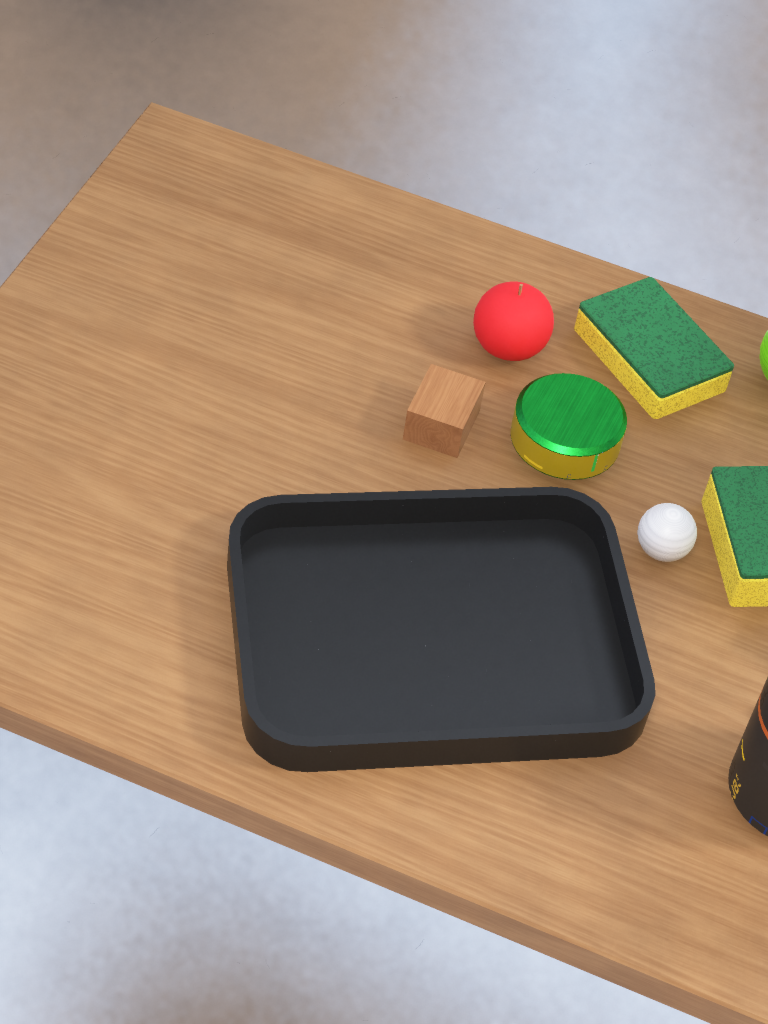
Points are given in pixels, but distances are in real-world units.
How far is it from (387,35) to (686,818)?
1946 mm

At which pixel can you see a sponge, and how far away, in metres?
(653, 347), 1.565 metres

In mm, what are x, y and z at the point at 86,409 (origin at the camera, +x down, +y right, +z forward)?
(-77, -224, 1503)

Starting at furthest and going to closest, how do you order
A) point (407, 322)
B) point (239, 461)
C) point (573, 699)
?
point (407, 322)
point (239, 461)
point (573, 699)

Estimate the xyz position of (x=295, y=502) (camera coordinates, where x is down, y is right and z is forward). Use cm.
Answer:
(-0.7, -6.3, 142.5)

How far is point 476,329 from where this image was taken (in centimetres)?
156.2

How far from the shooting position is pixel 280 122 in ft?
9.404

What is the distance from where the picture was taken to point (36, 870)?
80.86 inches

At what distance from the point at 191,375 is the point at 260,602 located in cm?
22.6

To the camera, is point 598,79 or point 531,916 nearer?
point 531,916

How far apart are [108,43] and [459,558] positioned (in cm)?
172.8

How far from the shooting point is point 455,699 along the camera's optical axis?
1.362 metres

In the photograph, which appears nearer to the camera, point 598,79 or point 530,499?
point 530,499

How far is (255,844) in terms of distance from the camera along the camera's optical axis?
2100 millimetres

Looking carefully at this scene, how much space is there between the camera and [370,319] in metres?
1.597

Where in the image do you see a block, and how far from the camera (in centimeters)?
(443, 410), 149.5 centimeters

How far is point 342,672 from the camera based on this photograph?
4.485 feet

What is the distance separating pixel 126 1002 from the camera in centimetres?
197.0

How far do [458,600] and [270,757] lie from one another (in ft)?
0.632
